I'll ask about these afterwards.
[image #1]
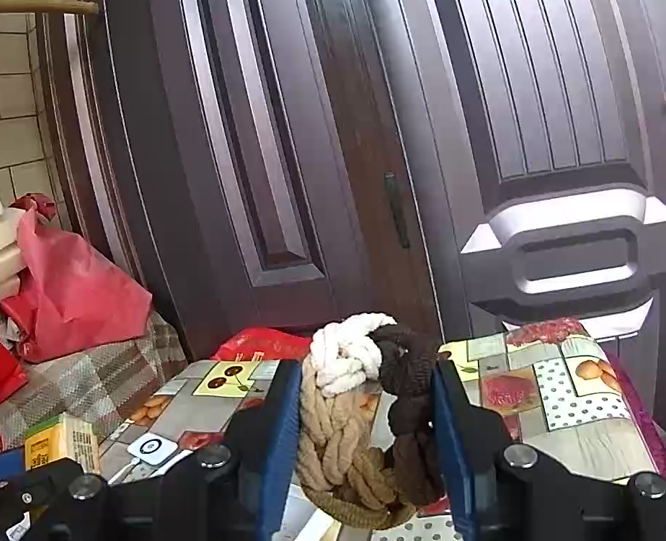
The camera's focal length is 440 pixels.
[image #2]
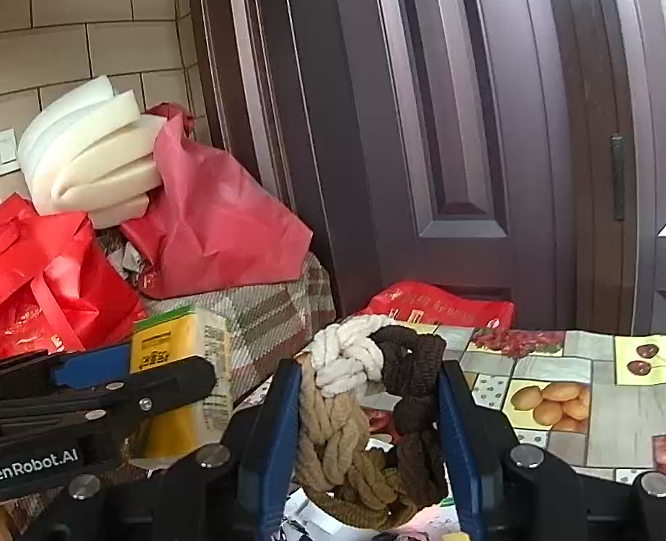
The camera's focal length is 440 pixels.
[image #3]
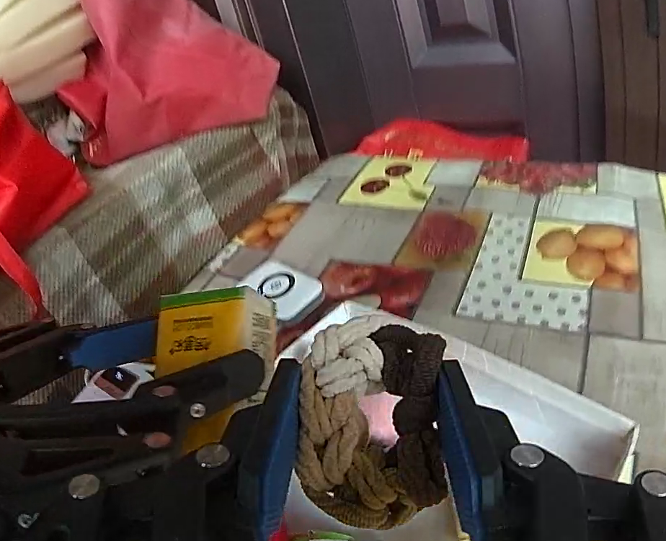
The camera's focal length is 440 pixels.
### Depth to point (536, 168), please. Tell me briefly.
Estimated at 525 mm.

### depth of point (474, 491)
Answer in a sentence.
The depth is 70 mm.

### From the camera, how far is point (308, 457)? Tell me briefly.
About 111 mm.

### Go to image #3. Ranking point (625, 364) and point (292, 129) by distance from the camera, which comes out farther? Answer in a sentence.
It would be point (292, 129).

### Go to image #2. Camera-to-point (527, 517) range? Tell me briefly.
Close to 61 mm.

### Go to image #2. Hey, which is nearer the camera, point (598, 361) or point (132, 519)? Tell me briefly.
Looks like point (132, 519).

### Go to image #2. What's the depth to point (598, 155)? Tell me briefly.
Roughly 619 mm.

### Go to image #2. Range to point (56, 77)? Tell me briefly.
Close to 750 mm.

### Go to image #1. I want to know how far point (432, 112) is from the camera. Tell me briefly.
Roughly 887 mm.

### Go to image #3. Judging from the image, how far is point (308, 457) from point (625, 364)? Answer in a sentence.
I'd say 292 mm.

